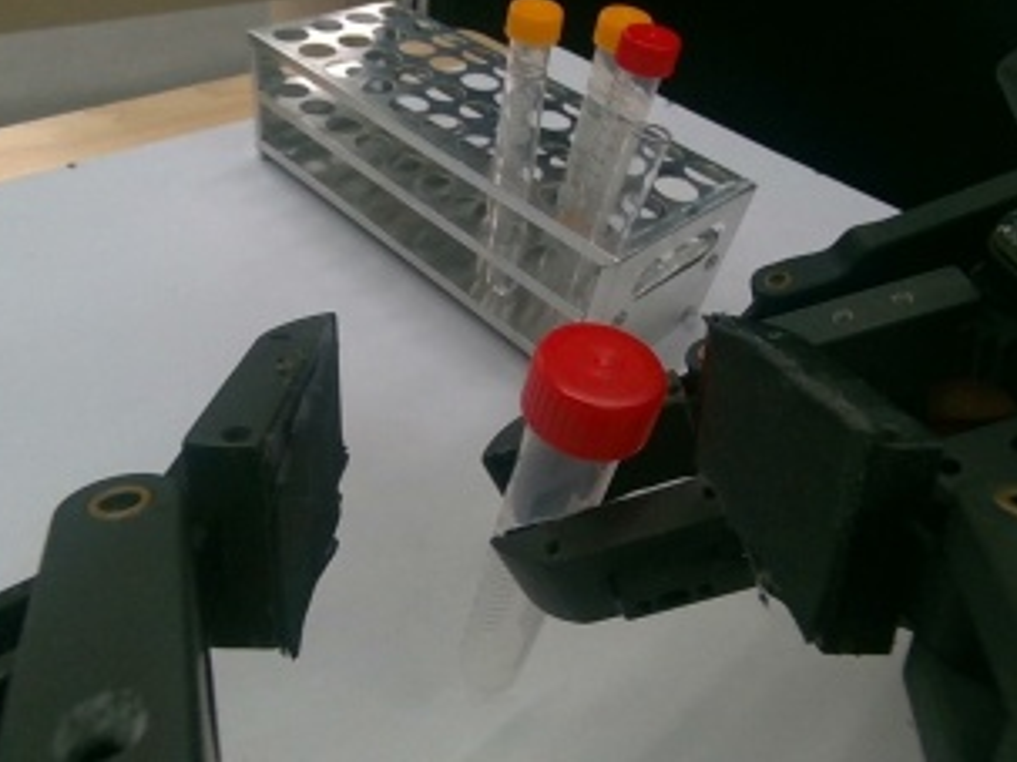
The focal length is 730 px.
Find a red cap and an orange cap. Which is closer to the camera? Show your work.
Red cap: at (595, 384), depth ≈ 10.8 cm
Orange cap: at (531, 15), depth ≈ 27.6 cm
Compare the depths: 10.8 < 27.6
Closer to the camera: red cap
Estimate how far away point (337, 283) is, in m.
0.348
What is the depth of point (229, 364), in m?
0.302
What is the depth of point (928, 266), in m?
0.142
